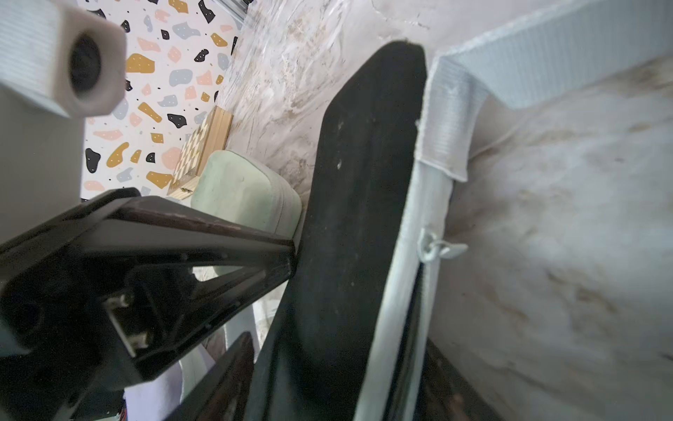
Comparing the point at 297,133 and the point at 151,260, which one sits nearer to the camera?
the point at 151,260

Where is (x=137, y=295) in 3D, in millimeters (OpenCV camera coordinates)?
(-75, 31, 91)

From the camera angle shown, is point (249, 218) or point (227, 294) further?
point (249, 218)

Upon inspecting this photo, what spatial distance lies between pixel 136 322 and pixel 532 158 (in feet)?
0.54

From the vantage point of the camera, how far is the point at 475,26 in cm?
11.9

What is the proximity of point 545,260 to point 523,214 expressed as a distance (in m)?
0.02

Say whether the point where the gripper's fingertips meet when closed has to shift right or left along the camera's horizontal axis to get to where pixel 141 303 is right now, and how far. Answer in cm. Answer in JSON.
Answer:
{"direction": "left", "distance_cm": 7.6}

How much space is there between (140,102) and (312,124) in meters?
0.60

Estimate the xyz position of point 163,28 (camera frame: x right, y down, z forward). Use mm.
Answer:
(-407, -406, 568)

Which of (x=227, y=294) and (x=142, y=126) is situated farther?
(x=142, y=126)

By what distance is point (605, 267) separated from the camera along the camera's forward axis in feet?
0.22

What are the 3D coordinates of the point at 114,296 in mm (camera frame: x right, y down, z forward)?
(-78, 29, 85)

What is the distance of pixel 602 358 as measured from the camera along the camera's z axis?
0.06m

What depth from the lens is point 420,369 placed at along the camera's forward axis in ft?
0.24

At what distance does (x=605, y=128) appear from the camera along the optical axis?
0.07 meters

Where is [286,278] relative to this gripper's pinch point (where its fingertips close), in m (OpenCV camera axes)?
(-0.023, -0.018, 0.025)

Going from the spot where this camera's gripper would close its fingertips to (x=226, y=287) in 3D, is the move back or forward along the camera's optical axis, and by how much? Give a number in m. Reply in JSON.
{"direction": "forward", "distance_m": 0.027}

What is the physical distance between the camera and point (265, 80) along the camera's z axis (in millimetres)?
343

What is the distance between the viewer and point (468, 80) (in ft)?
0.25

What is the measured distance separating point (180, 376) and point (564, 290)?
0.24m

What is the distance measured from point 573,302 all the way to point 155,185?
77.0 centimetres

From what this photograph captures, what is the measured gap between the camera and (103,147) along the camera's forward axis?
1.796 feet

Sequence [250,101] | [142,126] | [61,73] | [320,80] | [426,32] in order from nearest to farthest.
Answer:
[61,73], [426,32], [320,80], [250,101], [142,126]

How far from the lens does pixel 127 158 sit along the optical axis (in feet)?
1.89

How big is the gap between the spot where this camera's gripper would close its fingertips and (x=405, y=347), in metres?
0.03

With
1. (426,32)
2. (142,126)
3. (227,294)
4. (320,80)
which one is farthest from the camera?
(142,126)

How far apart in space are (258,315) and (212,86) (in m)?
0.67
